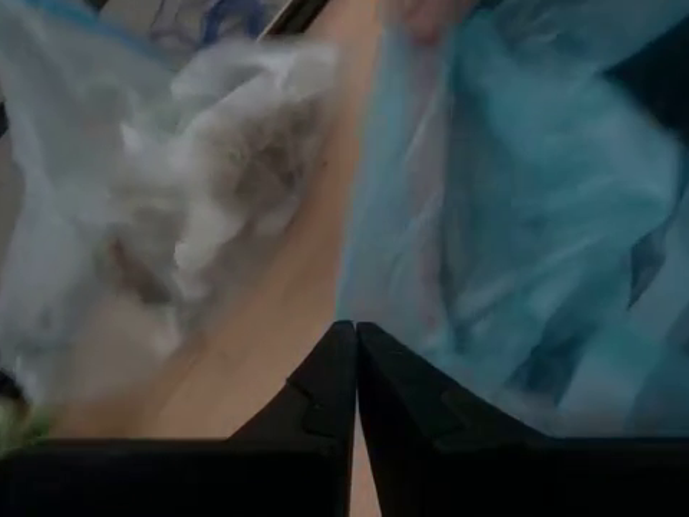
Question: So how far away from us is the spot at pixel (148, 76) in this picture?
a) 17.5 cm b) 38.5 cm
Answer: b)

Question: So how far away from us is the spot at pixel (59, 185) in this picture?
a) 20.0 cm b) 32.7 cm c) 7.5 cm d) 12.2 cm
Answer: b)

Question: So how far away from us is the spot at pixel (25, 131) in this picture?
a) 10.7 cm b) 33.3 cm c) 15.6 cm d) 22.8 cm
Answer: b)

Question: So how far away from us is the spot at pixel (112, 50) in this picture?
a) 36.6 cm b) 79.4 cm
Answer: a)

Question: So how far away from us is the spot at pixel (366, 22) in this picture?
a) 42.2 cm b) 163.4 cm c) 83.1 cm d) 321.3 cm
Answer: a)

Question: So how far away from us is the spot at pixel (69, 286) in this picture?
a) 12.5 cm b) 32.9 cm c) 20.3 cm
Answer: b)

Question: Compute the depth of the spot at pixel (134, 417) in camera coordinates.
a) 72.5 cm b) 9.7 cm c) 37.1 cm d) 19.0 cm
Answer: c)

